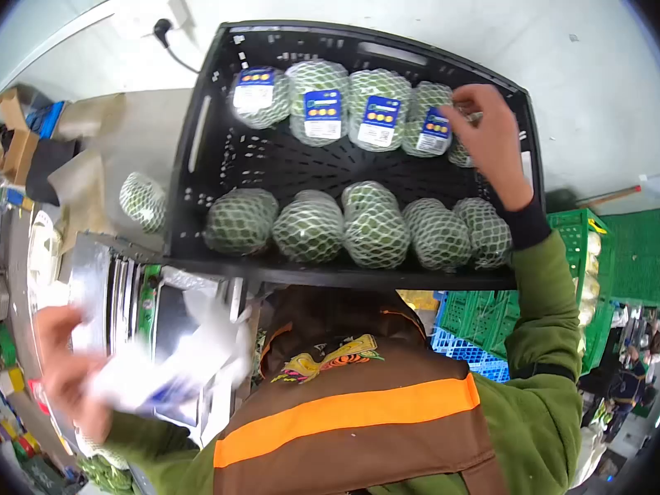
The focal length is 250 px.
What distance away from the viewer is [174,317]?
48.0 cm

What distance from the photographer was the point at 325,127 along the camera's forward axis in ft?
1.341

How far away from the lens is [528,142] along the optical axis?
343mm

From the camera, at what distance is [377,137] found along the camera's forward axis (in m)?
0.426

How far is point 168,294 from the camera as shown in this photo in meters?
0.483

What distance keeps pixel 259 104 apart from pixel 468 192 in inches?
19.85

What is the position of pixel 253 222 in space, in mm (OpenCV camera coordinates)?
(-109, -36, 349)

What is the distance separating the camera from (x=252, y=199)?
37.4 centimetres

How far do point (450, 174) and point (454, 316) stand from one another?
0.926 metres

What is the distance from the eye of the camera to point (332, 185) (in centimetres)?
51.5

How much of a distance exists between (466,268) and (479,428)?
0.325 metres

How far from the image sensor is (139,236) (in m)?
0.554

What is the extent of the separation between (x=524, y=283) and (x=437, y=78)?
395 millimetres

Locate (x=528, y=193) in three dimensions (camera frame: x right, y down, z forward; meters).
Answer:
(0.238, -0.062, 0.227)

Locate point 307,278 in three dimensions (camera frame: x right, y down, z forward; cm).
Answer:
(-2.6, 3.6, 29.5)

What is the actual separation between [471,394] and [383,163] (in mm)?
478

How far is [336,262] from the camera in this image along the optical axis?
410 mm
